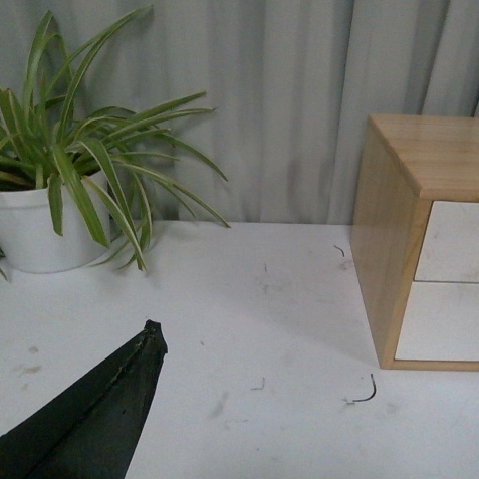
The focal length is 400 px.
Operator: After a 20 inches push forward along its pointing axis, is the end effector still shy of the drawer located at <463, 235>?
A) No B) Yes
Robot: A
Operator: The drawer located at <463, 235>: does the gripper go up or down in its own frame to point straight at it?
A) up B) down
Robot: B
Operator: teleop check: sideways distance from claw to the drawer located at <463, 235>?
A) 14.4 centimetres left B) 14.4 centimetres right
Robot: B
